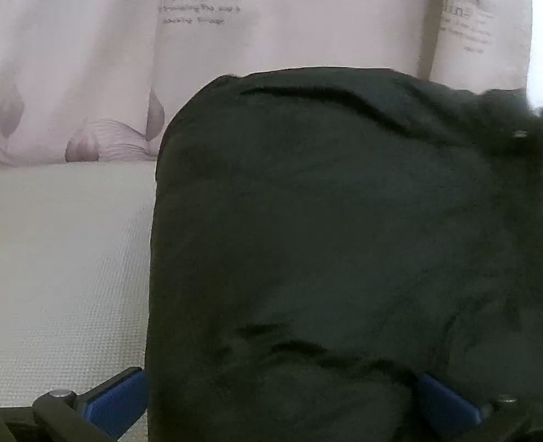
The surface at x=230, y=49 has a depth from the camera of 557mm.
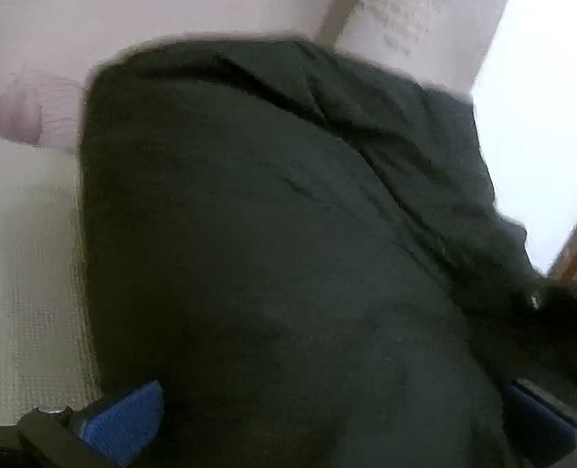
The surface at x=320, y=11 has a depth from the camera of 530mm.
